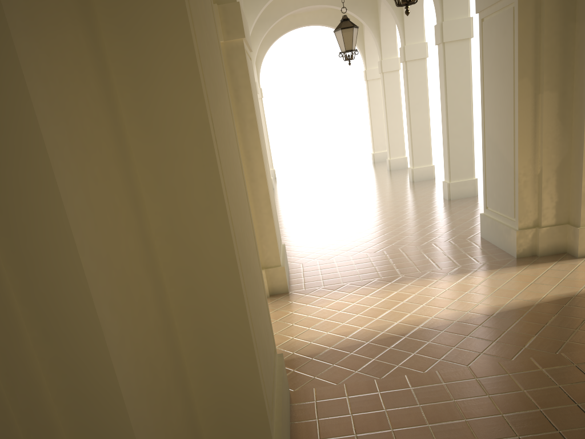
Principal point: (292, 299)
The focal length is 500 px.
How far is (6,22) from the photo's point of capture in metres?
1.66

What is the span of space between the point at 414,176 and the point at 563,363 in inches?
487

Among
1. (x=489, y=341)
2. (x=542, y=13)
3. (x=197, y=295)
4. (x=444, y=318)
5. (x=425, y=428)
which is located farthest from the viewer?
(x=542, y=13)

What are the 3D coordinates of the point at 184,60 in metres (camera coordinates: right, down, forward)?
(-0.56, -1.24, 2.61)

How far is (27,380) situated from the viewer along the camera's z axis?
6.51ft

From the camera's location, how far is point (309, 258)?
9394 millimetres

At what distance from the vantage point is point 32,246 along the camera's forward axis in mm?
1918

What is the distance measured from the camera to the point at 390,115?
1904 centimetres

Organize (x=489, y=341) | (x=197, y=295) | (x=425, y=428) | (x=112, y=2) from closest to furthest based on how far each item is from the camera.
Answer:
(x=112, y=2) → (x=197, y=295) → (x=425, y=428) → (x=489, y=341)

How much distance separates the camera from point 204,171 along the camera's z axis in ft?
9.18

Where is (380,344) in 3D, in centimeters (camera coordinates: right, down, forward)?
(98, 51, 557)

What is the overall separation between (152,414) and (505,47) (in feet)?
23.5

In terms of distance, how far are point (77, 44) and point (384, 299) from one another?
5.26m

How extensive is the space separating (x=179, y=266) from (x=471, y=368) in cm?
312

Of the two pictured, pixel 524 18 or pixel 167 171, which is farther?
pixel 524 18

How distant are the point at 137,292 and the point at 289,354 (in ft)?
10.9

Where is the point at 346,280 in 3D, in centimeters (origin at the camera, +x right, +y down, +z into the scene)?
(85, -30, 786)

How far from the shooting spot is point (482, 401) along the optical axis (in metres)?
4.27

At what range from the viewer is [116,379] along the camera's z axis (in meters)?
2.12

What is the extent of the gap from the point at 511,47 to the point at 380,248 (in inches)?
148

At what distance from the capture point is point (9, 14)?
66.3 inches

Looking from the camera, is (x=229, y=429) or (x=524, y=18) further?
(x=524, y=18)
